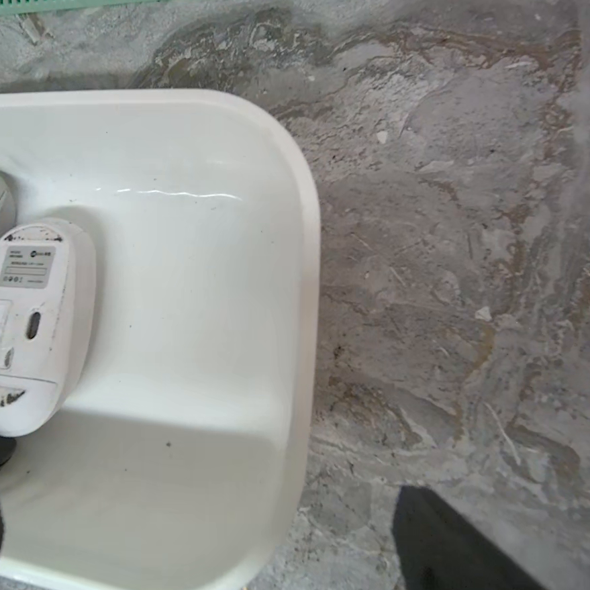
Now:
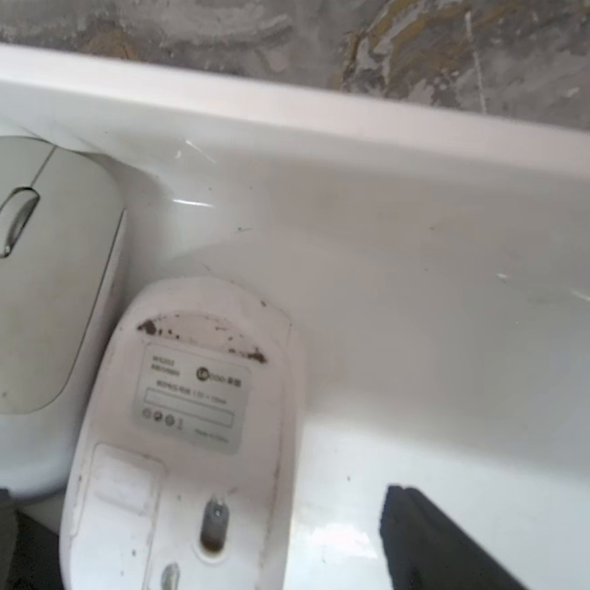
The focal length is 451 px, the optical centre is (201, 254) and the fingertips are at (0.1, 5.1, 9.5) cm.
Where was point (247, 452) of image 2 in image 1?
[50, 284]
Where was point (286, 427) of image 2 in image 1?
[71, 269]
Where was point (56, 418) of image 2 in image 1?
out of view
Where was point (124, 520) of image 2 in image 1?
out of view
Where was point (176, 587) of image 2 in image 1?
[11, 360]
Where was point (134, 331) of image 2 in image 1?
[2, 242]
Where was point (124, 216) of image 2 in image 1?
[6, 194]
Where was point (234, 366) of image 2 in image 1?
[48, 247]
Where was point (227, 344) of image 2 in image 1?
[45, 236]
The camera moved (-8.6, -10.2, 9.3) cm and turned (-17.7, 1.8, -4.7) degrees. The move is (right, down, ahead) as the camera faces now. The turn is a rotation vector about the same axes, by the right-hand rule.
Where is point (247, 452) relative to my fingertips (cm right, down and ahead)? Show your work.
Same point in image 1: (50, 284)
Lens distortion: small
Corrected for the turn = (50, 284) rotated by (17.7, -1.8, 4.7) degrees = (33, 128)
Parallax in y = 128 - 452 = -324 px
Pixels from centre = 128 - 254 = -126 px
Depth = (focal length * move down - pixels from centre * move ahead) / parallax = (451 * (-10.2) - (-126) * 9.3) / (-324) = (-4600.2 - (-1171.8)) / (-324) = -3428.4 / (-324) = 10.6 cm
Right of the camera ~ 1.1 cm
Down from the camera ~ 4.3 cm
From the fingertips = (right, down, depth) - fingertips = (1.1, 4.3, 10.6) - (0.1, 5.1, 9.5) = (1.0, -0.8, 1.1) cm
Between the fingers? maybe
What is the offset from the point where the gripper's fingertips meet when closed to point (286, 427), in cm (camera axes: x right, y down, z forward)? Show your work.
Same point in image 1: (71, 269)
Lens distortion: small
Corrected for the turn = (71, 269) rotated by (17.7, -1.8, 4.7) degrees = (55, 114)
Parallax in y = 114 - 427 = -313 px
Pixels from centre = 114 - 254 = -140 px
Depth = (focal length * move down - pixels from centre * move ahead) / parallax = (451 * (-10.2) - (-140) * 9.3) / (-313) = (-4600.2 - (-1302)) / (-313) = -3298.2 / (-313) = 10.5 cm
Right of the camera ~ 2.0 cm
Down from the camera ~ 3.8 cm
From the fingertips = (right, down, depth) - fingertips = (2.0, 3.8, 10.5) - (0.1, 5.1, 9.5) = (1.9, -1.3, 1.0) cm
Between the fingers? maybe
